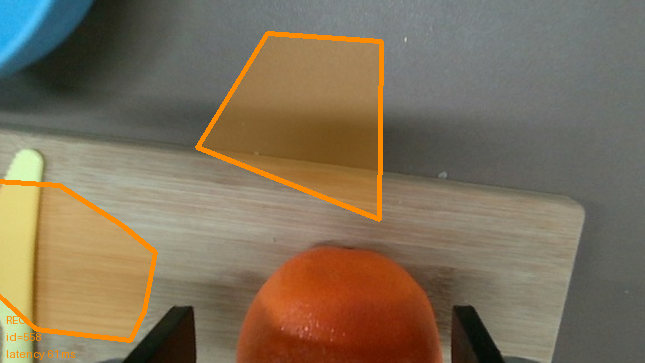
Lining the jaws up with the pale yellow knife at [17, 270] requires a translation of 14cm left and 1cm up.
